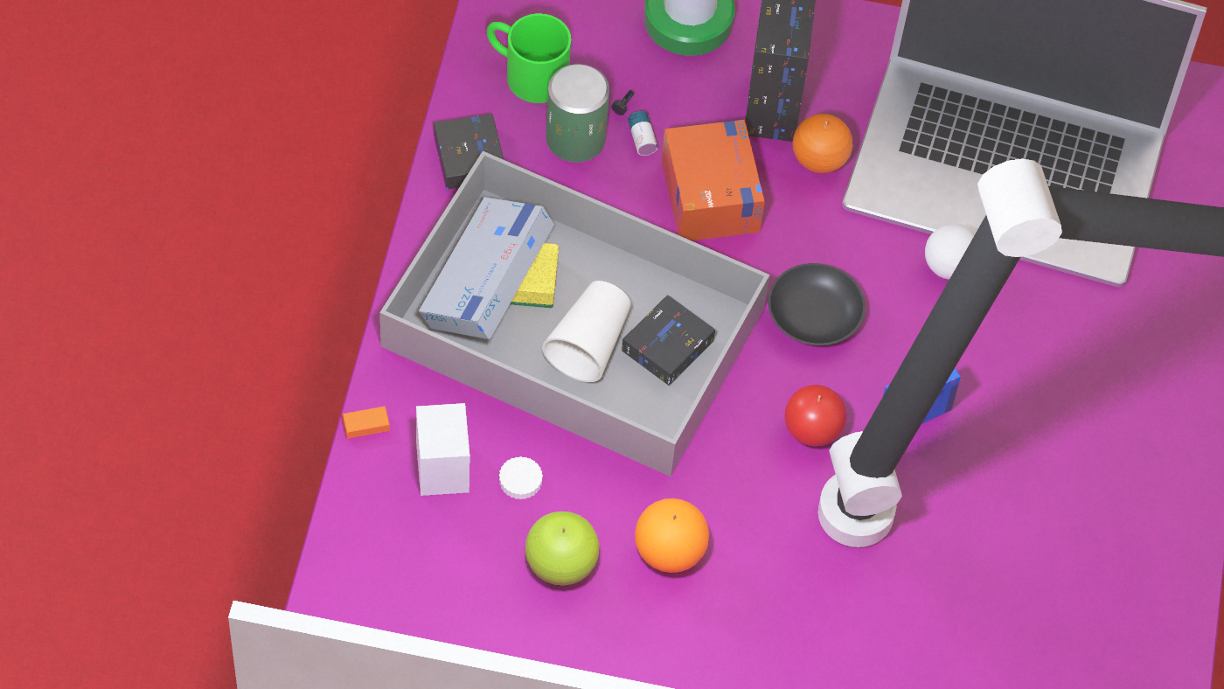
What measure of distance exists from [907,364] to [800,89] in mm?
571

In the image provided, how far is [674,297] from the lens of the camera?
3697 millimetres

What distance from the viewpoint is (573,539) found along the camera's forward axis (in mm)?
3435

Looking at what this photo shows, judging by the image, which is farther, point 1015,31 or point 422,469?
point 1015,31

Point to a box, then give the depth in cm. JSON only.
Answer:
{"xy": [464, 145], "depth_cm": 376.9}

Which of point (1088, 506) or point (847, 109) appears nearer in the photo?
point (1088, 506)

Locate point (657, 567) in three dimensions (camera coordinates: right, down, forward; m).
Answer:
(0.051, 0.251, 3.473)

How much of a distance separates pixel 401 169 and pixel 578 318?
107.6 cm

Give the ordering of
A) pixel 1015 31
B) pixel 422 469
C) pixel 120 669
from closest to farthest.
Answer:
pixel 422 469 → pixel 1015 31 → pixel 120 669

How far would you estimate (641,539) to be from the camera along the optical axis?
11.361ft

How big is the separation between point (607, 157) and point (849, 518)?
587 mm

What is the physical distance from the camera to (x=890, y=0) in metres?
4.817

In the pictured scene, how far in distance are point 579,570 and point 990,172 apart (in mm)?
706

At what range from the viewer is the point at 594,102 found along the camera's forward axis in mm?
3711

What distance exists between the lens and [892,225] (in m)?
3.771

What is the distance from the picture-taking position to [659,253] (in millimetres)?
3697

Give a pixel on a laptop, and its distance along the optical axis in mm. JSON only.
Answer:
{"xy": [1023, 103], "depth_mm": 3863}

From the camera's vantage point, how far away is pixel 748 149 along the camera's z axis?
3.736m

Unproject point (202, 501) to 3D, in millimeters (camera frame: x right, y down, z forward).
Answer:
(-569, 218, 4291)
